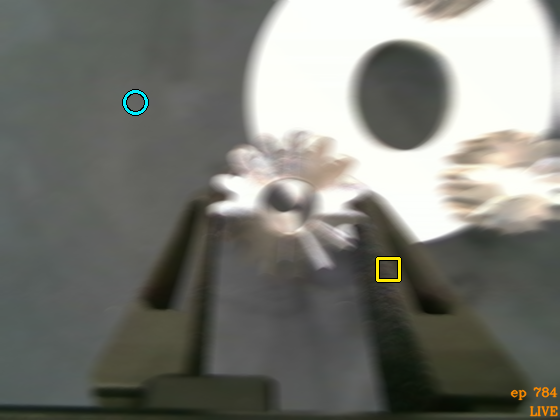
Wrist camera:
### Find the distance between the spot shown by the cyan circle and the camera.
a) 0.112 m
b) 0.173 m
b) 0.173 m

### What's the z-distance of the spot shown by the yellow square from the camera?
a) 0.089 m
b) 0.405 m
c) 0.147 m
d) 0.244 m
a) 0.089 m

